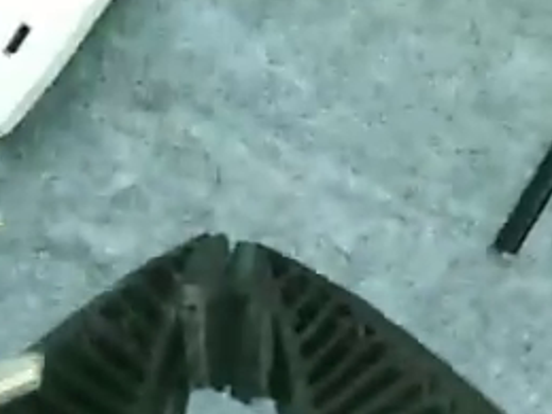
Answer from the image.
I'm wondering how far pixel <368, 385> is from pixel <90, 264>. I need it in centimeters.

9.6 centimeters

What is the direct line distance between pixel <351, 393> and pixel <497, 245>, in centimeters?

9.1 centimeters

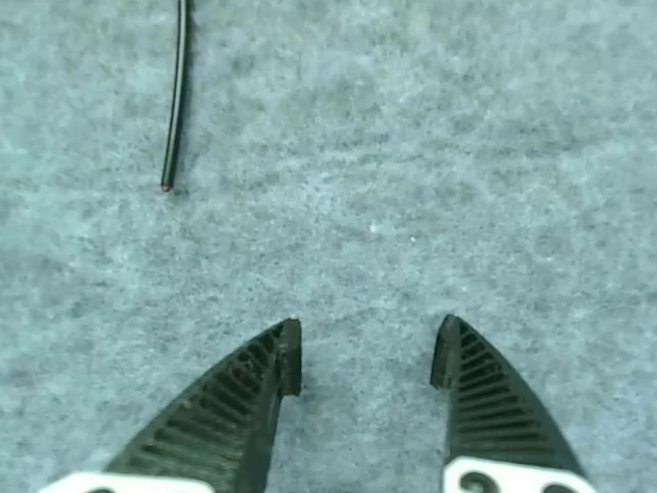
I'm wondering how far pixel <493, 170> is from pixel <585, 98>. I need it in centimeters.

3.2 centimeters

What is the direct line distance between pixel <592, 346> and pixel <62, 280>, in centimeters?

14.7 centimeters

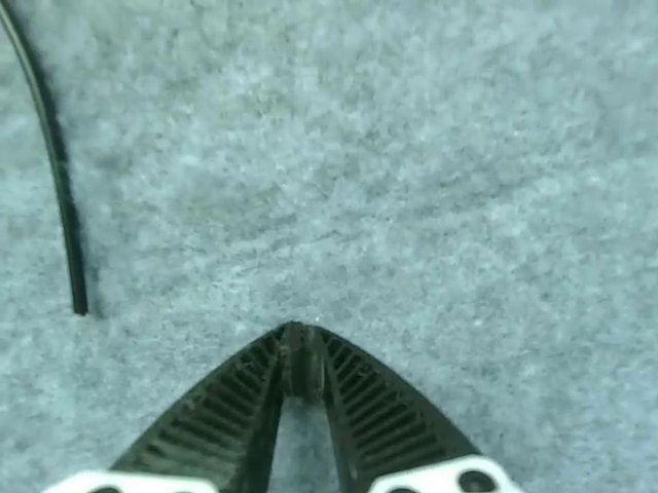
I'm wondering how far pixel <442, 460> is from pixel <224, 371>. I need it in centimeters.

5.6 centimeters

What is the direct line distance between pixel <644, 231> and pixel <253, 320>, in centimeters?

10.9 centimeters

